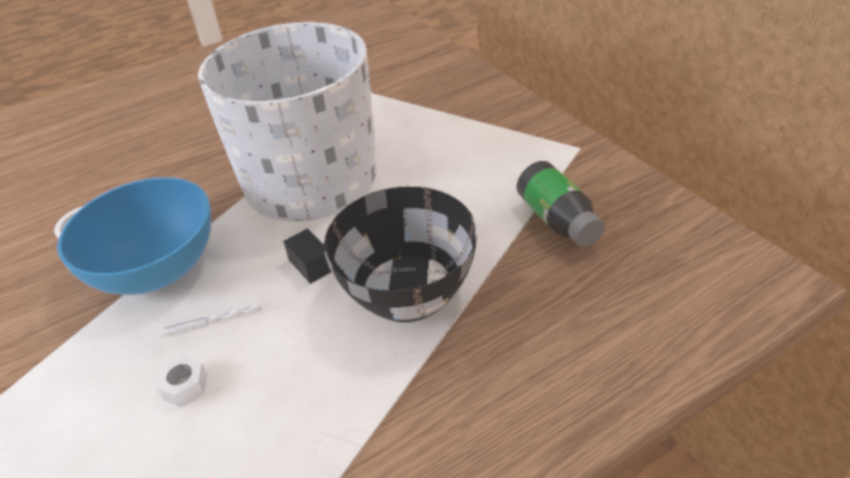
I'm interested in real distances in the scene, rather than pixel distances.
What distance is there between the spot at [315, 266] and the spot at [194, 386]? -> about 14 cm
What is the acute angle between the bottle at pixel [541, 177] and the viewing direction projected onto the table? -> about 21°
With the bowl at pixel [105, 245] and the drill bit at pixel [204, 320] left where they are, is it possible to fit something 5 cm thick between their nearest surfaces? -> no
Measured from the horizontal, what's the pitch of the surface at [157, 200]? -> about 69°
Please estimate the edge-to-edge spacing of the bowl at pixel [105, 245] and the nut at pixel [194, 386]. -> about 8 cm
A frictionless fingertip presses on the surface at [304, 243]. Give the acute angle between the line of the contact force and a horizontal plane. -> about 90°
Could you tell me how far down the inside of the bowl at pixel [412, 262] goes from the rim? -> about 6 cm
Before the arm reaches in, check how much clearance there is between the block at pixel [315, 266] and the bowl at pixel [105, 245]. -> about 7 cm
